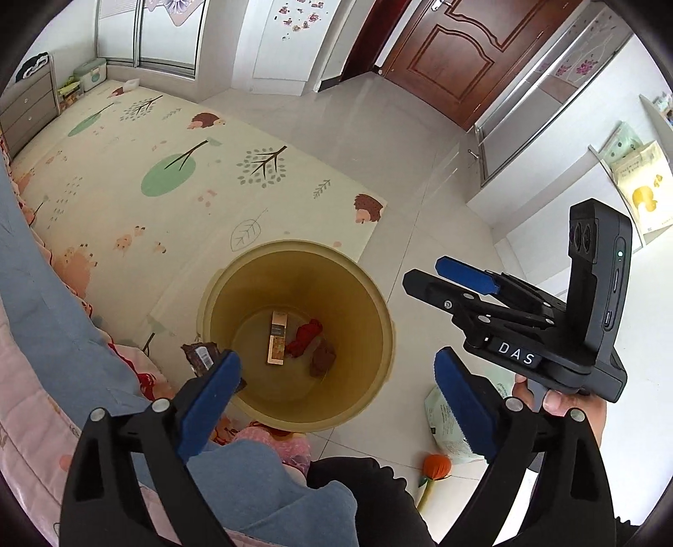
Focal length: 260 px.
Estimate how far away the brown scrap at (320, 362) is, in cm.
58.2
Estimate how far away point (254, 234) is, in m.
0.683
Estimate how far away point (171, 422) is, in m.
0.062
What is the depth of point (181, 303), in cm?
53.6
